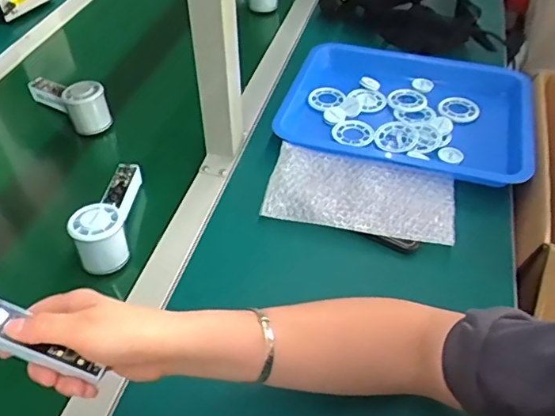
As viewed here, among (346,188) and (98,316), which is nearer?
(98,316)

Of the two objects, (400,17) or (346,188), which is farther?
(400,17)

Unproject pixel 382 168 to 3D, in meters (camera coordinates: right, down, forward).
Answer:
(0.134, -0.051, 0.681)

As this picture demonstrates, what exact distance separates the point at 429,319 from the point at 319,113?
1.404 feet

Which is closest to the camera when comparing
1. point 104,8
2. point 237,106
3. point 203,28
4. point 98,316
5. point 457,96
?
point 98,316

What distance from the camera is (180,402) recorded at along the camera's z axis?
445 millimetres

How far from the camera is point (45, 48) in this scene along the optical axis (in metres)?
1.023

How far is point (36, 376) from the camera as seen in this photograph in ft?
1.264

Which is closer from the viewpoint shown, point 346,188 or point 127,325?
point 127,325

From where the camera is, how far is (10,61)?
36.09 inches

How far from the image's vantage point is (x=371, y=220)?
0.616 m

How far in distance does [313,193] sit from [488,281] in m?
0.224

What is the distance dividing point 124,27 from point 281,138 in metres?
1.085

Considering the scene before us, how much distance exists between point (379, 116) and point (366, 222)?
0.804 feet

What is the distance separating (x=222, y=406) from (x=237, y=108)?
355 millimetres

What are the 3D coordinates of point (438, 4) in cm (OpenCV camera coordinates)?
(34.3, -43.5, 114.2)

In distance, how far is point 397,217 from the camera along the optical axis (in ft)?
2.035

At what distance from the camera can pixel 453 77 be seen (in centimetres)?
84.8

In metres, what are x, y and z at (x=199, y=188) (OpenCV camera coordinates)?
(-0.104, -0.026, 0.699)

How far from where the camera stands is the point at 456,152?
72.9 centimetres

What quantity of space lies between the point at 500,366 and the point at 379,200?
306 millimetres

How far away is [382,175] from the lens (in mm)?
672

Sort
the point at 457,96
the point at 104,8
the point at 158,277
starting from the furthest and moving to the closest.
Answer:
the point at 104,8, the point at 457,96, the point at 158,277
